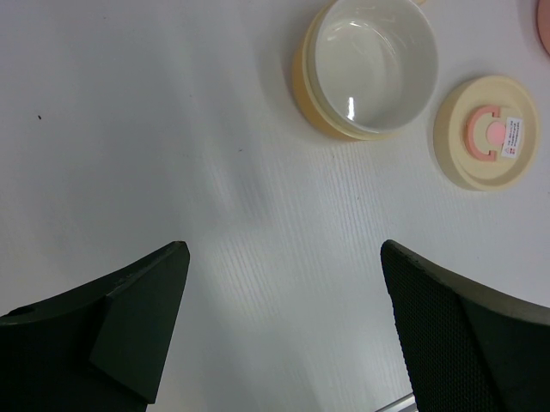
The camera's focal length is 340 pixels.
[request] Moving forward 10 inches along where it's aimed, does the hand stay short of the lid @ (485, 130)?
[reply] No
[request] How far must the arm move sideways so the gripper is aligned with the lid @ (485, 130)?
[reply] 8 inches right
